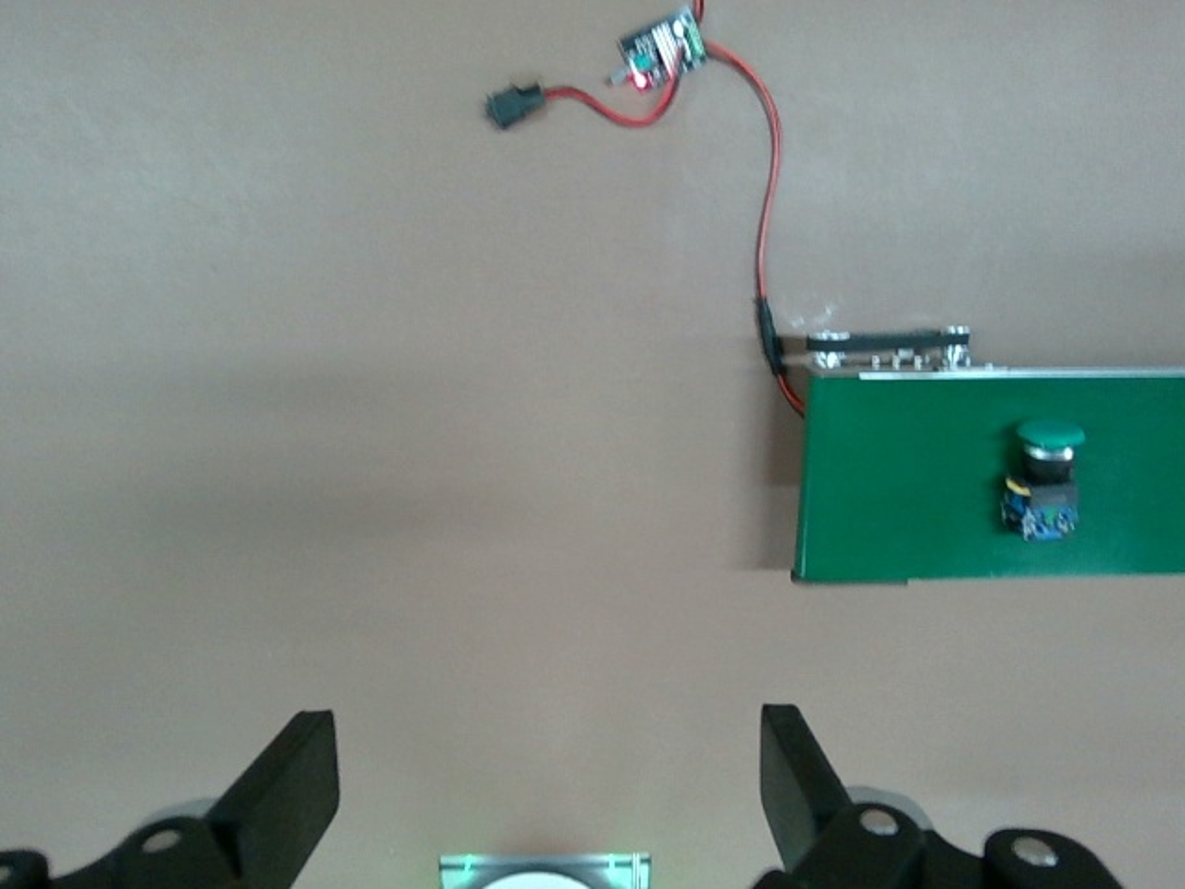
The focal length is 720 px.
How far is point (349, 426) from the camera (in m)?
0.545
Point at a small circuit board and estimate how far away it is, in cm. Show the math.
Pixel: (663, 50)
Edge pixels: (612, 76), (698, 33)
Size in pixels = sqrt((698 - 612)^2 + (76 - 33)^2) = 96 px
Real size: about 6.2 cm
Depth = focal length * real size / size in pixels = 720 * 6.2 / 96 = 46.5 cm
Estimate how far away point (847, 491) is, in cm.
49.5
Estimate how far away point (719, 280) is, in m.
0.522
